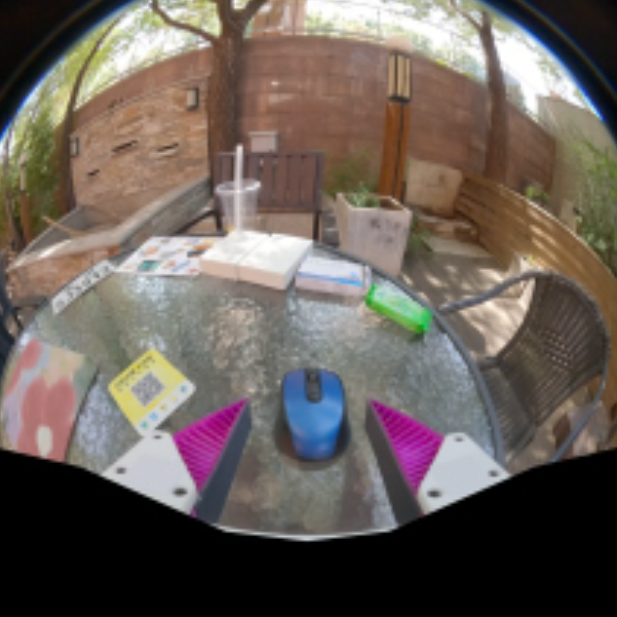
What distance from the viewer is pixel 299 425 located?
176 millimetres

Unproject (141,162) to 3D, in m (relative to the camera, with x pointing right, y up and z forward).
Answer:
(-2.183, 1.921, 2.375)

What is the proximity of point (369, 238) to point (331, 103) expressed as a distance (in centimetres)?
217.5

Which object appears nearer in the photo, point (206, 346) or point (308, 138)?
point (206, 346)

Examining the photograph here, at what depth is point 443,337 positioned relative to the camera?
0.978ft

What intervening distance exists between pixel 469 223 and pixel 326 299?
124.85 inches

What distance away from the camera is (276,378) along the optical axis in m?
0.248

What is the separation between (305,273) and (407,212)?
1405 millimetres

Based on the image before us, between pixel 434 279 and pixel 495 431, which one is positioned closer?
pixel 495 431

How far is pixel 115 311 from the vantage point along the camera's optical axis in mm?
310

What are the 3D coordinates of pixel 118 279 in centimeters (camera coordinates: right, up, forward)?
(-35.4, 5.5, 37.6)

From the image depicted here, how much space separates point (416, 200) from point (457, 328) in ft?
7.141

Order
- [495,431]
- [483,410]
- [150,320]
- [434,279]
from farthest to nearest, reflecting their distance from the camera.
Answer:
1. [434,279]
2. [150,320]
3. [483,410]
4. [495,431]

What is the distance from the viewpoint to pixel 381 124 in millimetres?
2473

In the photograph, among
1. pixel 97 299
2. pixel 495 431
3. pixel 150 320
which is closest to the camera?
pixel 495 431

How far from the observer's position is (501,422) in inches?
20.72

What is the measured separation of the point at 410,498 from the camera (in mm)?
73

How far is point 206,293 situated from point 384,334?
250 millimetres

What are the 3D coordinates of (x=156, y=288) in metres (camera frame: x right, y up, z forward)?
(-0.244, 0.033, 0.358)

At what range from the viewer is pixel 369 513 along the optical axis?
5.72 inches

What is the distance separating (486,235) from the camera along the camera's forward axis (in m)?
2.366

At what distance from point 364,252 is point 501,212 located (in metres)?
1.906

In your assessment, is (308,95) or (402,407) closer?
(402,407)
